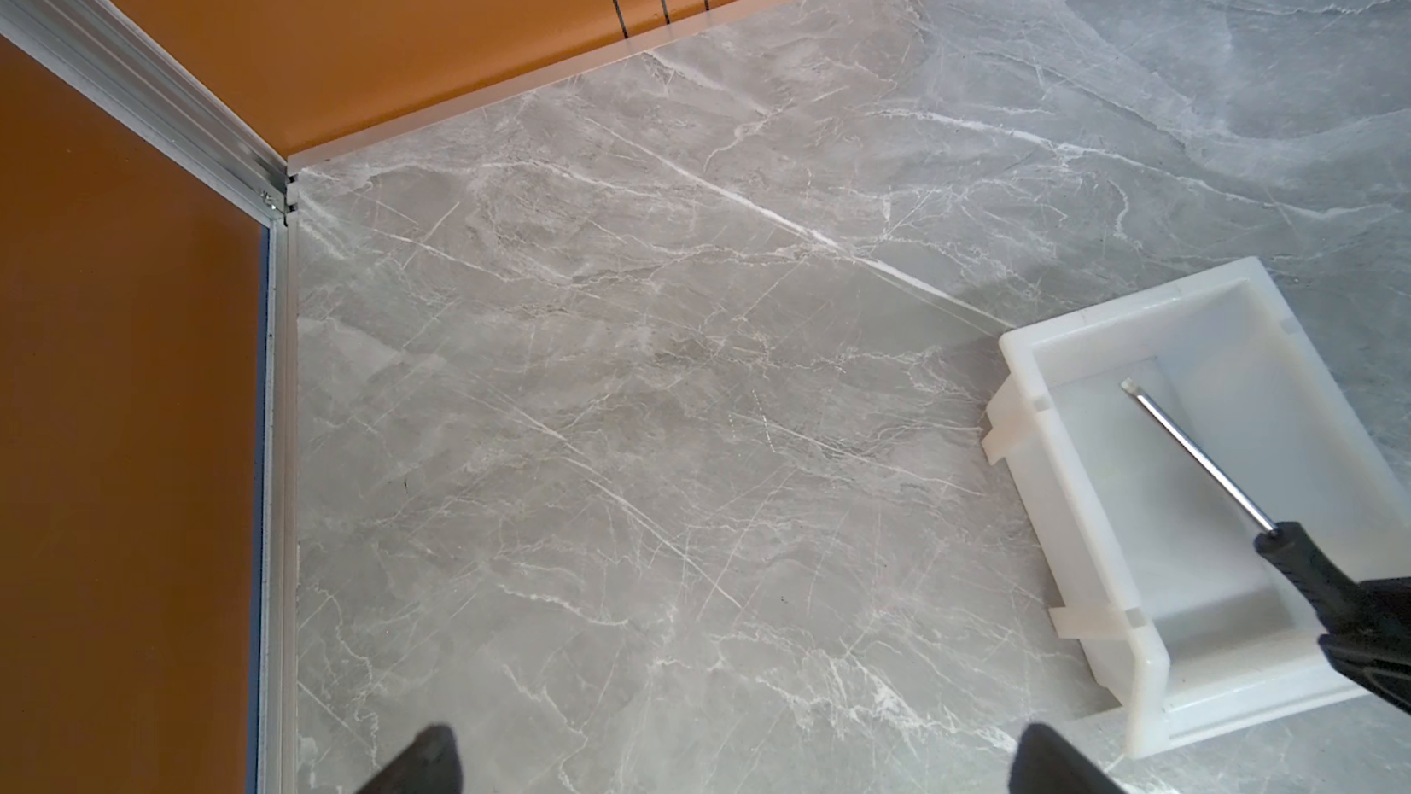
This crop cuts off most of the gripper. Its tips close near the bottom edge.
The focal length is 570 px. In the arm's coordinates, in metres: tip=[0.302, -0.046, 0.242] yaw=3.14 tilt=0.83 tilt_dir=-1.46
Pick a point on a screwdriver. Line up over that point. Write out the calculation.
Screwdriver: pixel (1349, 610)
Going straight down, the gripper lands at: (800, 687)
Offset right in the picture ~ 0.190 m
Offset up in the picture ~ 0.027 m
Picture right, in the arm's axes = (cos(yaw), sin(yaw)) = (cos(3.14), sin(3.14)) = (-1.000, 0.002)
Picture up, in the arm's axes = (-sin(yaw), cos(yaw)) = (-0.002, -1.000)
Move = offset right * picture right + offset up * picture up = 0.190 * (-1.000, 0.002) + 0.027 * (-0.002, -1.000) = (-0.190, -0.027) m
Target = tip + move = (0.302, -0.046) + (-0.190, -0.027) = (0.112, -0.073) m
Distance to move = sqrt((-0.190)**2 + (-0.027)**2) = 0.192 m
Lined up before moving (within 0.02 m)? 0.192 >= 0.02, so no
